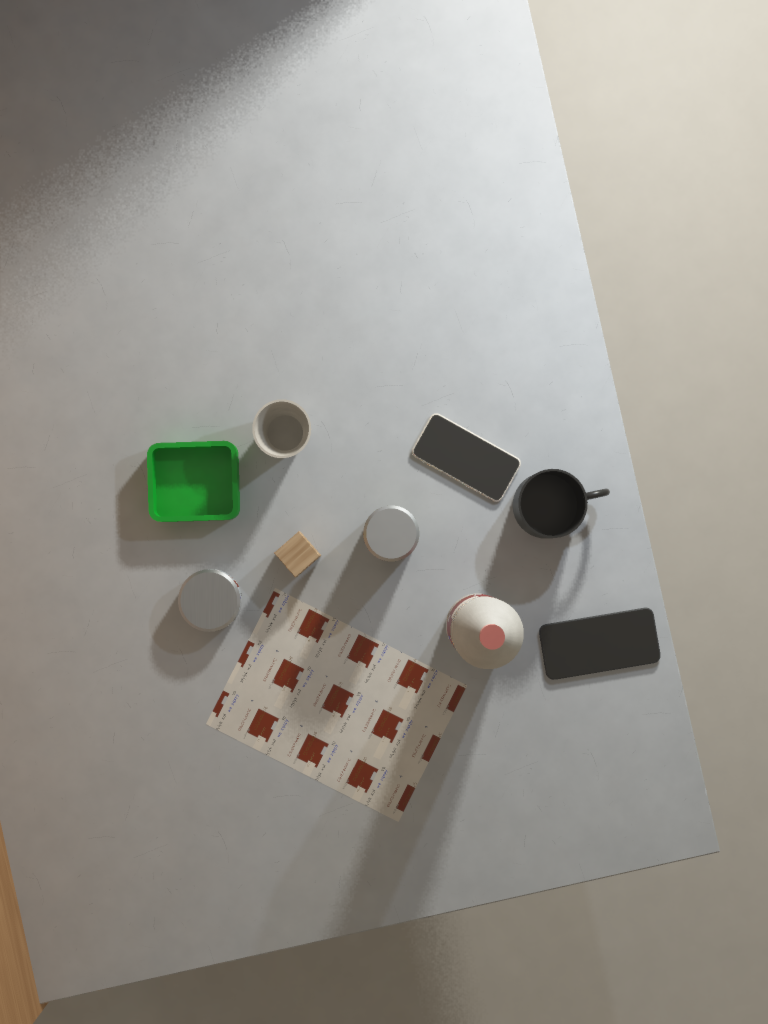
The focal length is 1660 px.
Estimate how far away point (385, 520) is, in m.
2.186
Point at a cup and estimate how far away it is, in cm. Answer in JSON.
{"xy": [281, 428], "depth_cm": 229.5}
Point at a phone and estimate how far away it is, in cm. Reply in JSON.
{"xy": [466, 457], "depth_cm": 229.0}
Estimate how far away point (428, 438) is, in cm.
229.1
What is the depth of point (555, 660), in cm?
228.4
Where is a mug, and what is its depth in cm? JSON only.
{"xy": [552, 503], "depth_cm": 229.3}
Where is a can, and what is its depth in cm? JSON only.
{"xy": [209, 600], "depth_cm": 225.8}
